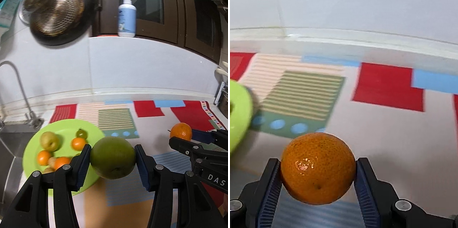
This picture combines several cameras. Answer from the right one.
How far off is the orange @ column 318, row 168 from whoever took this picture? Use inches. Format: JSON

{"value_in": 4.0}

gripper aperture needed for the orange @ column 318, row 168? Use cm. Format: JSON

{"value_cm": 3.9}

